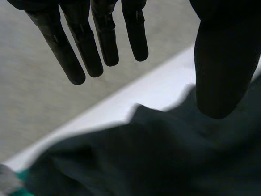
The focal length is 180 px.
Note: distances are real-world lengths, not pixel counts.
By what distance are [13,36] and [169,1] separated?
2.271 feet

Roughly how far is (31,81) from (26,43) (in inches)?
5.36

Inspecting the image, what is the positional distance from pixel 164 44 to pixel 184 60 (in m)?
0.154

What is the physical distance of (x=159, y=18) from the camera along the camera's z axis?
2.760 feet

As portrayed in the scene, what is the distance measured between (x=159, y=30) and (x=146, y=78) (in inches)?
10.12

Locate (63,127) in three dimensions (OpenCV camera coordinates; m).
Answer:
(-0.266, 0.119, 0.701)

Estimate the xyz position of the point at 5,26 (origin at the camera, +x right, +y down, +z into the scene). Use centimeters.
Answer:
(-41.6, -24.0, 59.4)

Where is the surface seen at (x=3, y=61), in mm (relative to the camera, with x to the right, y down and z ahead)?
(-434, -126, 604)

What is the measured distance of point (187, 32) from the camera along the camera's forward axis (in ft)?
3.033

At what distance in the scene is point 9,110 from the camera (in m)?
0.632

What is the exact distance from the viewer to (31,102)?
659mm

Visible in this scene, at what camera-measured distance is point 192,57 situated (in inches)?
29.74

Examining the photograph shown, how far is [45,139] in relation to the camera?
0.672m

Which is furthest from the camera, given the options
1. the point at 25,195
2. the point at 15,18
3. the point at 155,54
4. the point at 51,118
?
the point at 155,54

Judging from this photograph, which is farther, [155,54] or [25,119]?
[155,54]

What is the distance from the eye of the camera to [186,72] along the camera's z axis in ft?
2.045

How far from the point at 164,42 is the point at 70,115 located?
0.564 m

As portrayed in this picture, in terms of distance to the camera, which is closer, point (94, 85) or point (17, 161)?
point (17, 161)

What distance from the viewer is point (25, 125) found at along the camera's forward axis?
2.170 feet

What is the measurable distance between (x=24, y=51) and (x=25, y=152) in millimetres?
367

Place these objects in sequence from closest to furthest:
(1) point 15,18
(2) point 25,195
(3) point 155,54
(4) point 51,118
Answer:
(2) point 25,195
(1) point 15,18
(4) point 51,118
(3) point 155,54

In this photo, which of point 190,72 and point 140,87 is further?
point 140,87

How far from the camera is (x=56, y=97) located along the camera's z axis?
2.277 feet
